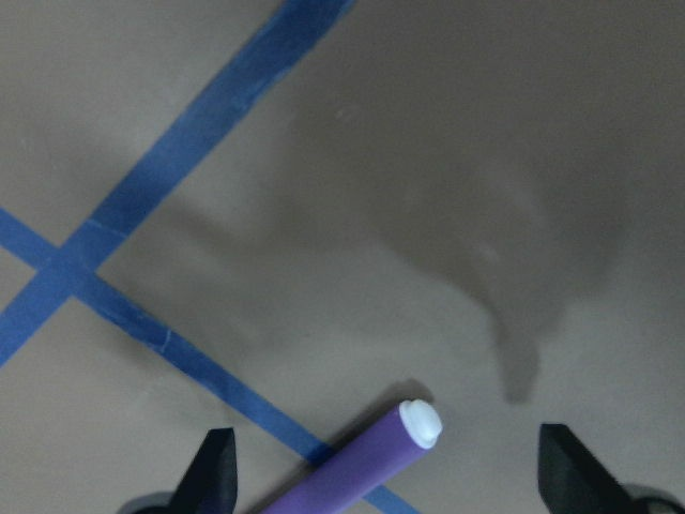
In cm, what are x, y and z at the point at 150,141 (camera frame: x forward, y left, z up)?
(11.5, 4.6, 2.7)

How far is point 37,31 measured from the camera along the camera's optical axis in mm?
103

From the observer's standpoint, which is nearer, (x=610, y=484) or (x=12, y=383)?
(x=610, y=484)

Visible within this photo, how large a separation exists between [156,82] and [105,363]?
3.34 inches

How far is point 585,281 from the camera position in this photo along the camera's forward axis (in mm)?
136

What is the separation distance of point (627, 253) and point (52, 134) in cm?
14.6

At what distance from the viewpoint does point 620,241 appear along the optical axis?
0.130 meters

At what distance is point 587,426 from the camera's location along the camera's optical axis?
6.44 inches

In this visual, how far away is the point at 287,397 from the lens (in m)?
0.155

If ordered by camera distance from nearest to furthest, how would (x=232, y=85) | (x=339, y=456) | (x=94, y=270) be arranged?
(x=232, y=85)
(x=94, y=270)
(x=339, y=456)

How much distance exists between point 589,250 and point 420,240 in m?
0.045

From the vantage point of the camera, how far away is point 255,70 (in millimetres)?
108

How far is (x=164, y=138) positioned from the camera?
115 millimetres

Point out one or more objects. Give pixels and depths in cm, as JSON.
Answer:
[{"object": "purple pen", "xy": [359, 463], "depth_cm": 15.3}]

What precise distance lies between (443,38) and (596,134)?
43 mm

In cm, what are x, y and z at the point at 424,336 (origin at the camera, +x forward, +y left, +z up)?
(14.4, -2.2, -2.3)

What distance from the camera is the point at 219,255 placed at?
13.0cm

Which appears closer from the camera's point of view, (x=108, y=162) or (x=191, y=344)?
(x=108, y=162)
